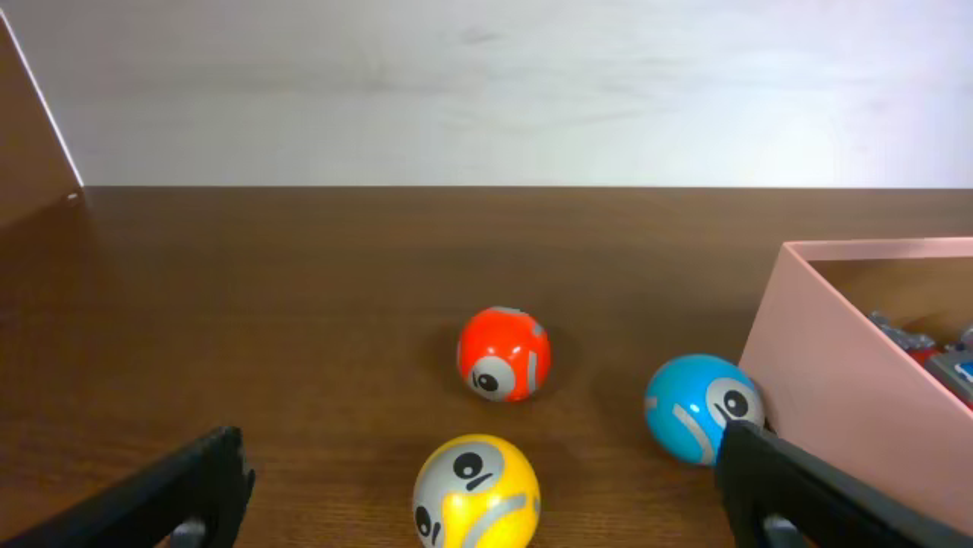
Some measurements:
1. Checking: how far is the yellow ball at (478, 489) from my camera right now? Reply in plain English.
203 millimetres from the camera.
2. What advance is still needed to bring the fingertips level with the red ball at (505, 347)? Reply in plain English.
Approximately 171 millimetres.
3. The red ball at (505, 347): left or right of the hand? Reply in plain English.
It's right for the red ball at (505, 347).
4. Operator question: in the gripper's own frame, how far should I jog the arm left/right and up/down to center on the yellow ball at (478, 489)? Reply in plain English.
Go 4 millimetres to the left and 96 millimetres down.
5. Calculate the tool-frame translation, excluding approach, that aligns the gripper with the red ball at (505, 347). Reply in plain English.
To line the gripper up with the red ball at (505, 347) in its own frame, it should move 10 millimetres to the right and 94 millimetres down.
